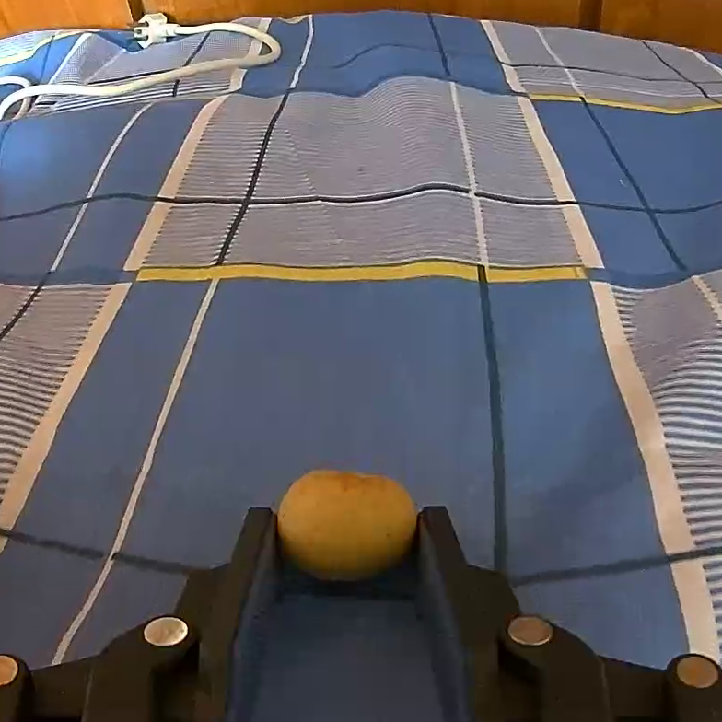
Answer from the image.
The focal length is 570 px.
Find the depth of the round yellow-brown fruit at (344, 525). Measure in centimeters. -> It's roughly 10.8 centimeters from the lens.
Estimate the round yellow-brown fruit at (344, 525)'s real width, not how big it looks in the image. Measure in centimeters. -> Close to 2.8 centimeters.
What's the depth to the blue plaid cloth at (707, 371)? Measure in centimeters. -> 14.2 centimeters from the camera.
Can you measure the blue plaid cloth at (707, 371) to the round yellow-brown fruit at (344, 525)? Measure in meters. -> 0.116 meters
